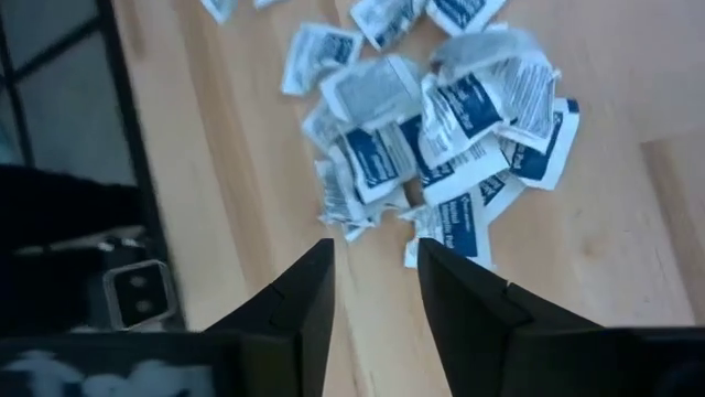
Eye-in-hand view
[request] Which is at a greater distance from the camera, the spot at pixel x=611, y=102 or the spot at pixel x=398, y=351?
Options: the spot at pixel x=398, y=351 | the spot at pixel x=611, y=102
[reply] the spot at pixel x=398, y=351
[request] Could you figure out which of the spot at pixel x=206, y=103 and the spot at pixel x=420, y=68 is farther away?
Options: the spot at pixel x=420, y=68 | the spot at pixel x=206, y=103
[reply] the spot at pixel x=206, y=103
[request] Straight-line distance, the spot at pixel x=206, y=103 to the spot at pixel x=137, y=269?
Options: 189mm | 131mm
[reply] 131mm
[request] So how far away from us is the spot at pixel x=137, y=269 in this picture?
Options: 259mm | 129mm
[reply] 259mm
